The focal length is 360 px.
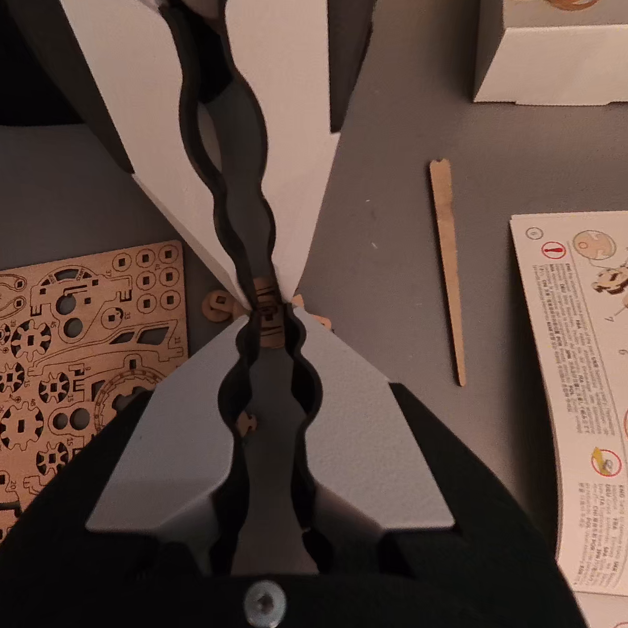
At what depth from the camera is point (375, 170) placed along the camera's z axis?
7.41 inches

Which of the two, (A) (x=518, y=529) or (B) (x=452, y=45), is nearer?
(A) (x=518, y=529)

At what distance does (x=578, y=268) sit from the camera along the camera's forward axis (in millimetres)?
164

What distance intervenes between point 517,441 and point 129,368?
17.0 cm

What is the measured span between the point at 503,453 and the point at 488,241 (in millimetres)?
91

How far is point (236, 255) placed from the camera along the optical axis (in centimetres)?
13.1

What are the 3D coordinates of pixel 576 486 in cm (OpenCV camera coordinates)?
(8.7, 6.0, 12.8)

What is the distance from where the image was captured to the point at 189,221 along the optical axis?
0.395ft

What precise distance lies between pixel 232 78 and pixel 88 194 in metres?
0.100

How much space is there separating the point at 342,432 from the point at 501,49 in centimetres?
17.4

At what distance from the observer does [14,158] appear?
20.0cm

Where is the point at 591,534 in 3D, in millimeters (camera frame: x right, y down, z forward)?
(92, 75, 126)

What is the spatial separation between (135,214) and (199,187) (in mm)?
92

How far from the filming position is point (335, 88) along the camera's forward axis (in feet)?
0.344

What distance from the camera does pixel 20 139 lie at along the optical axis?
0.667ft

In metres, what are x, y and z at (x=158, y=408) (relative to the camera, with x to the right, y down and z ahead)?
(-0.040, 0.024, 0.084)

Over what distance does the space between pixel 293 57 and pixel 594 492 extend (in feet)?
0.534

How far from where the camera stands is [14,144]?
0.203 m

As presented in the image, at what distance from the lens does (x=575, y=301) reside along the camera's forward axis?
0.516 ft
